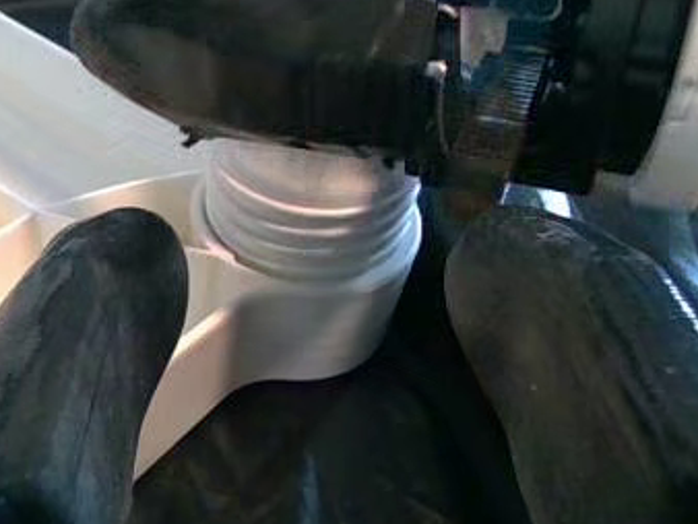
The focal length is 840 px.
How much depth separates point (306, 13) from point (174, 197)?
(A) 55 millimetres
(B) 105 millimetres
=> A
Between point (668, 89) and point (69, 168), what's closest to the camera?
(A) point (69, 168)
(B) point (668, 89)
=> B
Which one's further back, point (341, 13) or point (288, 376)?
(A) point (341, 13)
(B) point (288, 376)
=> B
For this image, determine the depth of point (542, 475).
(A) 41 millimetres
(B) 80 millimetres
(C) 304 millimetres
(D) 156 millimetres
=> B
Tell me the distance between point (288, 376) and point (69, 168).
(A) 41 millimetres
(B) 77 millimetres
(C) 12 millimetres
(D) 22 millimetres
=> B
